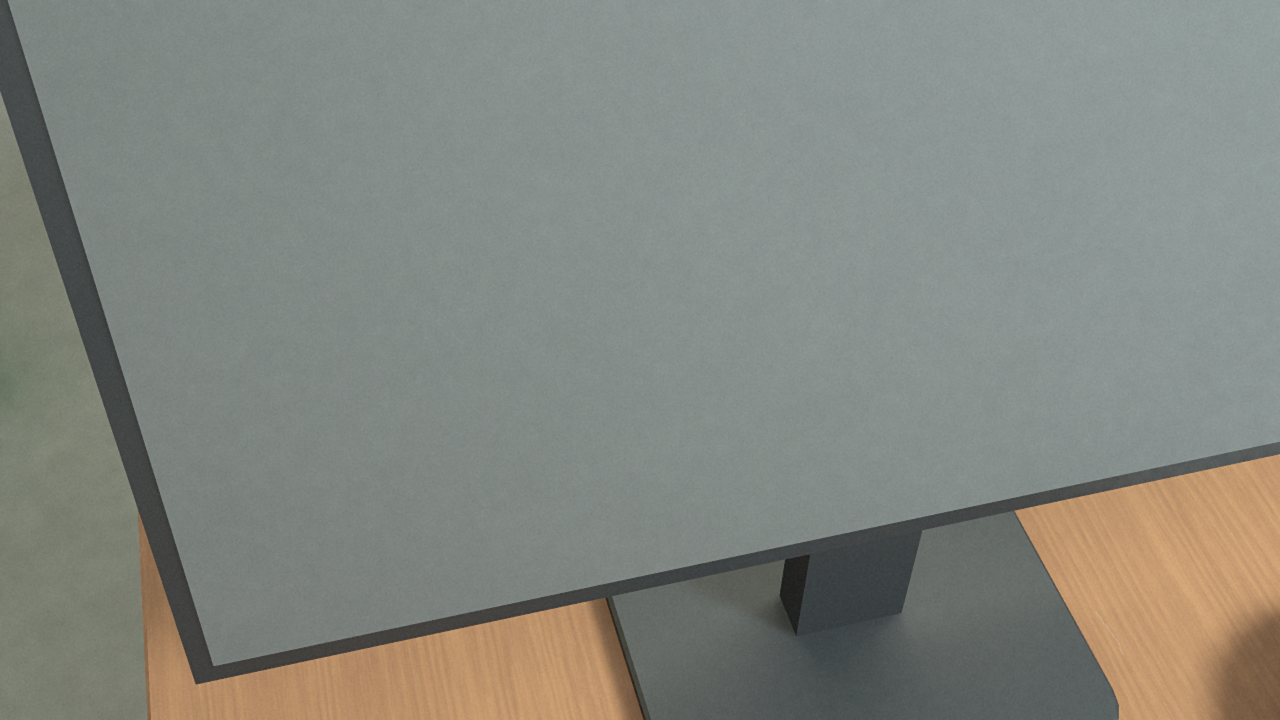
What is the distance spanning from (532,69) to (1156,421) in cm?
36.3

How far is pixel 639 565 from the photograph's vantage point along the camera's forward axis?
669 millimetres

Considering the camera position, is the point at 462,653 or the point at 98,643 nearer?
the point at 462,653

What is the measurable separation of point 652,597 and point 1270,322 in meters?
0.313

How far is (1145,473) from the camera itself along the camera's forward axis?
0.726 meters

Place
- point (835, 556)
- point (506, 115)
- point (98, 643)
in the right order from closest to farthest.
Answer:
point (506, 115) < point (835, 556) < point (98, 643)

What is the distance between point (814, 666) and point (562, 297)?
0.291 m

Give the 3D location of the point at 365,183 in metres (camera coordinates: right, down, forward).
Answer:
(-0.084, -0.054, 0.485)

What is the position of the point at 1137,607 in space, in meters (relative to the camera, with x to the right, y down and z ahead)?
(0.251, 0.125, 0.793)

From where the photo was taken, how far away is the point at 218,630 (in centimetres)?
62.3

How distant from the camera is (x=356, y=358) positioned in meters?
0.537

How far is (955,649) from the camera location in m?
0.762

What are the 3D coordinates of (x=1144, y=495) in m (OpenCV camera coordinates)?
(0.270, 0.073, 0.844)

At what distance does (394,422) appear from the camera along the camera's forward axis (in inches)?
22.23

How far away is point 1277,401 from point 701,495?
274 mm

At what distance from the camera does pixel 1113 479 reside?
72.3 cm

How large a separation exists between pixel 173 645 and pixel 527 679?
173 millimetres

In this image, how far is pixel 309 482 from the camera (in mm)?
575

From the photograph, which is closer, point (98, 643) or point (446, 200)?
point (446, 200)

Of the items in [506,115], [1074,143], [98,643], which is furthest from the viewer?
[98,643]

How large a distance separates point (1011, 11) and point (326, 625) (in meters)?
0.356

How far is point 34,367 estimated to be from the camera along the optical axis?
6.413 feet
